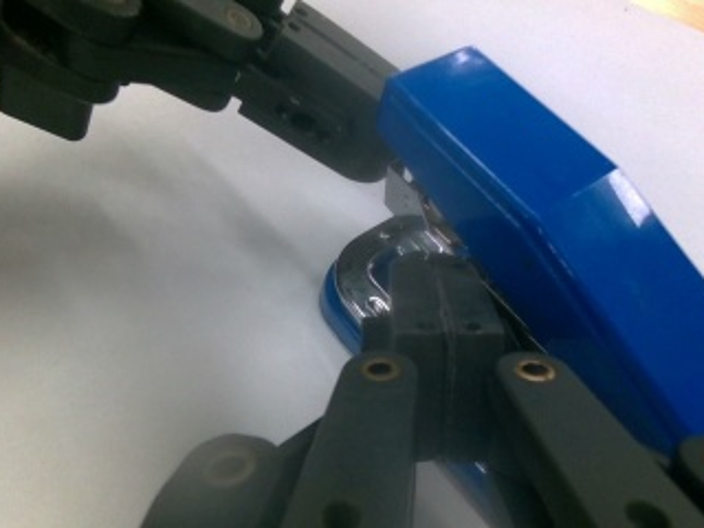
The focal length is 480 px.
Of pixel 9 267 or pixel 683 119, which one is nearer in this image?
pixel 9 267

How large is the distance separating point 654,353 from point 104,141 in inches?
7.50

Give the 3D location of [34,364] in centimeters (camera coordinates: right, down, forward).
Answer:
(-8.3, 2.6, 13.0)

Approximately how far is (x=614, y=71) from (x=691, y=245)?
102mm

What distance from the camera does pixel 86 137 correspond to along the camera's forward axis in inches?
7.41

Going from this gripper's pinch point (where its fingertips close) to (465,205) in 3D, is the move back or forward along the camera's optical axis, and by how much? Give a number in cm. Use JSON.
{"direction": "back", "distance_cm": 2.3}

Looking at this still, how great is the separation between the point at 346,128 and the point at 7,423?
0.354ft

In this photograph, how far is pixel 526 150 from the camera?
8.5cm

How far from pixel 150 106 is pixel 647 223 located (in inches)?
7.39

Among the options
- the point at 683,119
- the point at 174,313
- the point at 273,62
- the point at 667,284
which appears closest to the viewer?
the point at 667,284

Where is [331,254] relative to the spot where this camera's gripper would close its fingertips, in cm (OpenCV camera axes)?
(-2.3, -0.9, 3.7)

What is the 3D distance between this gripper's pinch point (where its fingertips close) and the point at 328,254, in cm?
4.5

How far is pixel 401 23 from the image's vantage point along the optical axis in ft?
0.780

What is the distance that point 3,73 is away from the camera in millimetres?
96

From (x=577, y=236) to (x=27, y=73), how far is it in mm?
100

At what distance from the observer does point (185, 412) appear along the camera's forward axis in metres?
0.120

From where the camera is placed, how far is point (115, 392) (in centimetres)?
12.4

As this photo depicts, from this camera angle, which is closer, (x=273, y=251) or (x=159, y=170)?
(x=273, y=251)

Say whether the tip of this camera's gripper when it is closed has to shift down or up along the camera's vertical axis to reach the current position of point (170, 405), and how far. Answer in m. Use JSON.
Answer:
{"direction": "down", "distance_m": 0.029}

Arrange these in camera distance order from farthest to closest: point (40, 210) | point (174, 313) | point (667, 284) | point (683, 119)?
1. point (683, 119)
2. point (40, 210)
3. point (174, 313)
4. point (667, 284)

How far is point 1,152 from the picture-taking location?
0.604 ft

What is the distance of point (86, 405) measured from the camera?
0.123 m

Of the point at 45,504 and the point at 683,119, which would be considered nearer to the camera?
the point at 45,504

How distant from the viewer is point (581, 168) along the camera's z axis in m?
0.082

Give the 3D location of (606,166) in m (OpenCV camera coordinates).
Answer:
(0.046, -0.018, 0.082)

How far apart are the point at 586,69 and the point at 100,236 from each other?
209 mm

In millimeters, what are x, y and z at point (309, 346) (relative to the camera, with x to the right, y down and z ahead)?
(-11, 22, 130)
